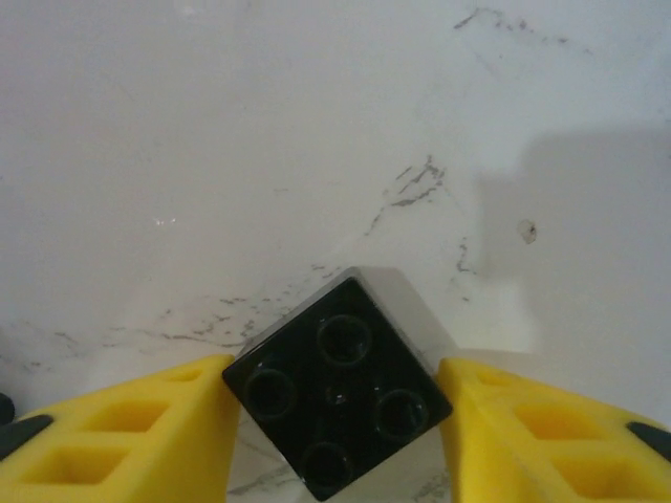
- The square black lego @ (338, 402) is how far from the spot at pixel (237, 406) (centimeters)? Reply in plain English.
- The square black lego @ (338, 402) lies at a distance from the spot at pixel (237, 406) of about 3.1cm.
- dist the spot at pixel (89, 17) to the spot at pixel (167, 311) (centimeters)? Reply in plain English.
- The estimated distance from the spot at pixel (167, 311) to the spot at pixel (89, 17) is 6.9cm.
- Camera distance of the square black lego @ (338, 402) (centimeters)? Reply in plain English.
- The square black lego @ (338, 402) appears at a camera distance of 7.6cm.
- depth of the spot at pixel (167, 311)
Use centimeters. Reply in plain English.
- The depth at the spot at pixel (167, 311) is 9.5cm.
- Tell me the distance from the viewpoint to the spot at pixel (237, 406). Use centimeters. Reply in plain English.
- The spot at pixel (237, 406) is at a depth of 9.5cm.
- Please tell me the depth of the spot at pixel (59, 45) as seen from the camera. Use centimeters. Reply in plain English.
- Along the camera's viewing axis, the spot at pixel (59, 45) is 9.3cm out.
